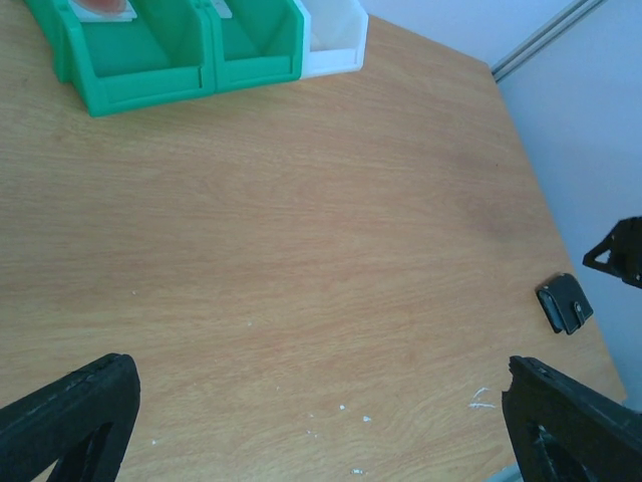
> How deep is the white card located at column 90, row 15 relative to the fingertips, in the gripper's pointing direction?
Approx. 354 millimetres.
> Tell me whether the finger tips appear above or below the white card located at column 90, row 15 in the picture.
Below.
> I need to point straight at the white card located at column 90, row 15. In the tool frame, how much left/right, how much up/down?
Left 224 millimetres and up 101 millimetres.
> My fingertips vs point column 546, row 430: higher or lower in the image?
Higher.
